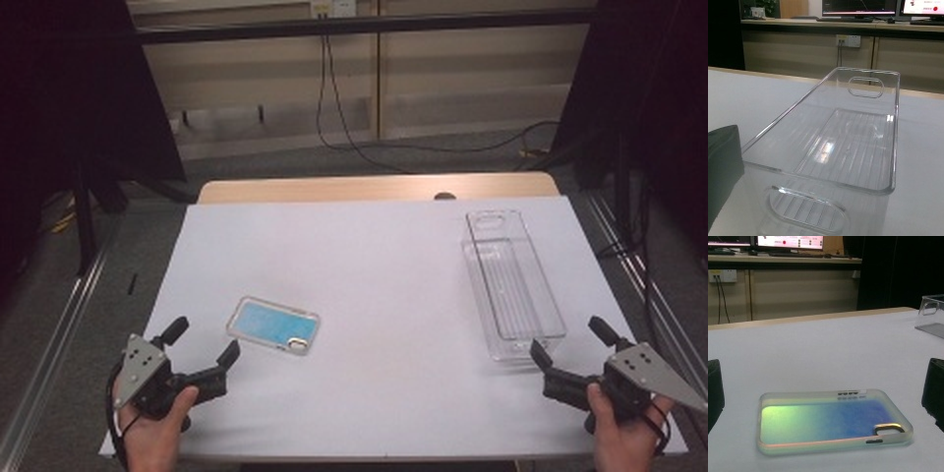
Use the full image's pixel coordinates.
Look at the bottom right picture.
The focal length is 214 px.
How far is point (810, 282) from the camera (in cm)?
165.7
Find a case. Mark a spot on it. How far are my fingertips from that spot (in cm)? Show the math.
Where the fingertips would meet: at (819, 368), depth ≈ 11.4 cm
Case: at (834, 421), depth ≈ 22.2 cm
Forward = object depth - fingertip depth = 22.2 - 11.4 = 10.8 cm
Right of the fingertips ≈ 2.4 cm
Down from the fingertips ≈ 6.3 cm
Distance = √(forward² + right² + down²) = √(10.8² + 2.4² + 6.3²) = 12.7 cm
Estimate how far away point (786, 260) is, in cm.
142.9
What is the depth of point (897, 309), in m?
0.731
